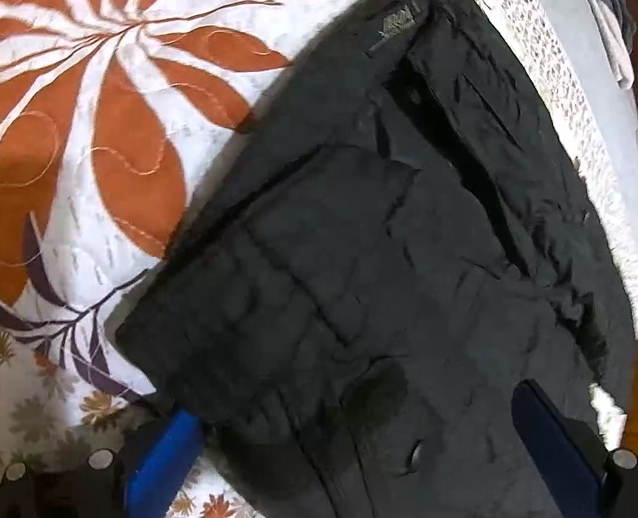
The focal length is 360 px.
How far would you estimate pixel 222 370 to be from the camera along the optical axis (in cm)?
9.6

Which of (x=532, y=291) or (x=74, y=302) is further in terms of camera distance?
(x=532, y=291)

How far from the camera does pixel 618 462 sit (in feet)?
0.168

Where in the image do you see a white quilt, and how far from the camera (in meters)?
(70, 147), 0.080 meters

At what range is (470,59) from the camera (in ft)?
0.615

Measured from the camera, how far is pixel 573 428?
7.0 centimetres

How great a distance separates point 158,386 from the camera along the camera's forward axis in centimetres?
9.1

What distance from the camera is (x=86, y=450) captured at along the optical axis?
0.254ft

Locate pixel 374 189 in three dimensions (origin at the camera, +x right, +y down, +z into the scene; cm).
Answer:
(1.9, -2.5, 12.6)

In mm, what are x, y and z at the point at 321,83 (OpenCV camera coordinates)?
(-1, -65, 122)

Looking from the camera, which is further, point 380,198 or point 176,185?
point 380,198

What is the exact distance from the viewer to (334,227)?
0.376 feet

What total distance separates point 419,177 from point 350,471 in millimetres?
120

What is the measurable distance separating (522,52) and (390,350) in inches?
15.49

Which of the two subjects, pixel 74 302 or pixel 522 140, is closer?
pixel 74 302

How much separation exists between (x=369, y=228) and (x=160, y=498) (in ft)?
0.352

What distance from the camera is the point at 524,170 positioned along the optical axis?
0.209 meters

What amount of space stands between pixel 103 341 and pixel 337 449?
8.1 centimetres
